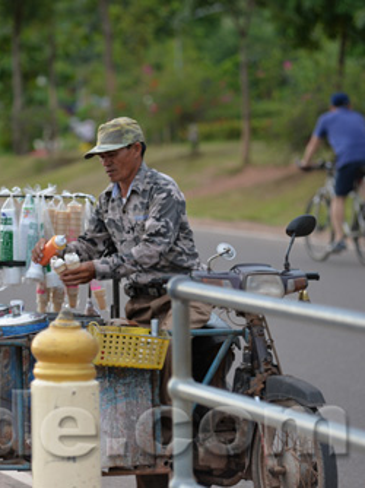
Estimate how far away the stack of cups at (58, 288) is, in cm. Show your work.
Endpoints: (56, 257), (57, 312)
Actual size ≈ 26.3 cm
Apparent size = √((57 − 56)² + (312 − 257)²) = 55 px
Focal length ≈ 2130 px
Depth = focal length × actual size / apparent size = 2130 × 26.3 / 55 = 1018.5 cm
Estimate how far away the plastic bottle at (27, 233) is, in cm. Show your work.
Endpoints: (28, 194), (27, 264)
Actual size ≈ 33.1 cm
Apparent size = √((28 − 27)² + (264 − 194)²) = 70 px
Depth = focal length × actual size / apparent size = 2130 × 33.1 / 70 = 1007.2 cm
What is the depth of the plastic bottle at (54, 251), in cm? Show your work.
Endpoints: (39, 262), (65, 237)
Actual size ≈ 16.4 cm
Apparent size = √((65 − 39)² + (262 − 237)²) = 36 px
Depth = focal length × actual size / apparent size = 2130 × 16.4 / 36 = 970.3 cm
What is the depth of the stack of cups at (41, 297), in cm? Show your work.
Endpoints: (42, 281), (42, 313)
Actual size ≈ 15.0 cm
Apparent size = 313 − 281 = 32 px
Depth = focal length × actual size / apparent size = 2130 × 15.0 / 32 = 998.4 cm
